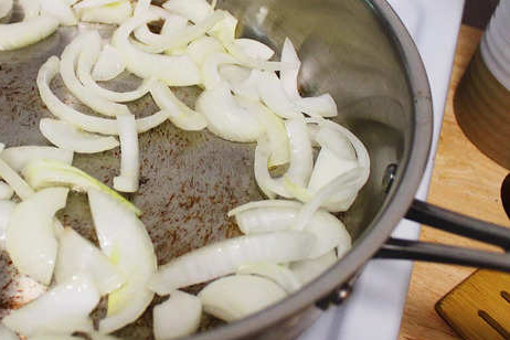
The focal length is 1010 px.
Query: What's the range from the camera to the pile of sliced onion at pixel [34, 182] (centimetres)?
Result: ~43.9cm
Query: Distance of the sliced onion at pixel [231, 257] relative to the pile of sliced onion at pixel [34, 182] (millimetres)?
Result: ~92mm
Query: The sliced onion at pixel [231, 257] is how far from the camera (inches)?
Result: ~16.1in
